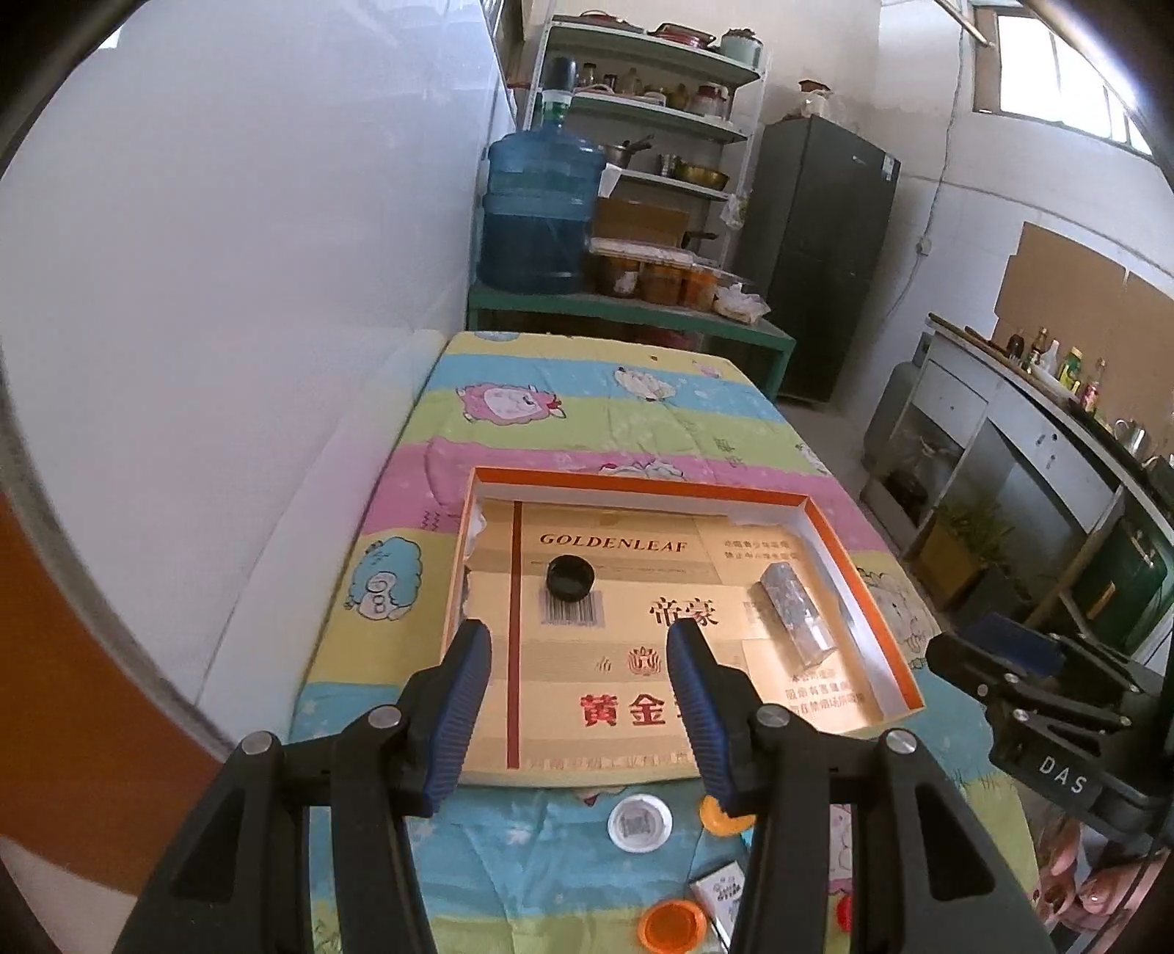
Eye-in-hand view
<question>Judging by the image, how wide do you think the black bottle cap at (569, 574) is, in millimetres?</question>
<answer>Somewhere near 30 mm.</answer>
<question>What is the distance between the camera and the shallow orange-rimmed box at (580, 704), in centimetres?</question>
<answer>Around 23.3 cm.</answer>
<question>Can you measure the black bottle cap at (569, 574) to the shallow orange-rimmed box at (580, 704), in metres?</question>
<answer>Just about 0.084 m.</answer>
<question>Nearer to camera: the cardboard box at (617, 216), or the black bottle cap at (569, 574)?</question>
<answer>That would be the black bottle cap.</answer>
